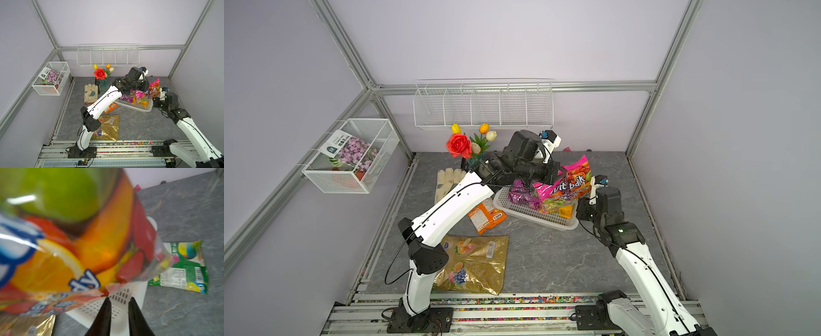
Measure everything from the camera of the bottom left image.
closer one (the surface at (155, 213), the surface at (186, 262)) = surface at (186, 262)
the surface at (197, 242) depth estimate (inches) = 10.0
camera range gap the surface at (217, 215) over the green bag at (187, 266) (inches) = 1.9
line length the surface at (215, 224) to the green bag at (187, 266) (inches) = 7.2
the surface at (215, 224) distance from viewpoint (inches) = 10.8
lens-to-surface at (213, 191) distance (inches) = 12.5
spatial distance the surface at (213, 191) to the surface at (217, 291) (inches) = 13.4
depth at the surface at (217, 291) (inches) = 8.5
